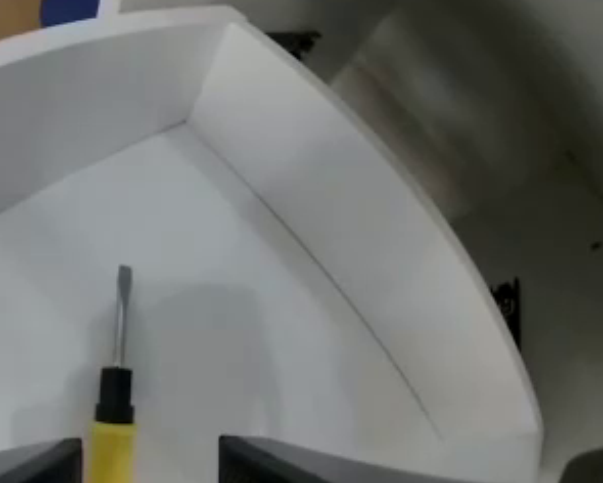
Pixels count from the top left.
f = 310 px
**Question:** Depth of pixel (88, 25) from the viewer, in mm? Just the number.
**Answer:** 95

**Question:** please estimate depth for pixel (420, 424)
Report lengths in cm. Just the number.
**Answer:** 21.7

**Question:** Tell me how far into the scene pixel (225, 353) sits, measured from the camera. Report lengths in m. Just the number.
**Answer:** 0.146

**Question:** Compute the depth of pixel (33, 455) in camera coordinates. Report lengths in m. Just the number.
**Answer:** 0.050

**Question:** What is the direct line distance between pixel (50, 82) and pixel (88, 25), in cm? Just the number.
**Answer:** 3.1

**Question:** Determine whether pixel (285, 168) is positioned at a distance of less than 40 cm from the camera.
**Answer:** Yes.

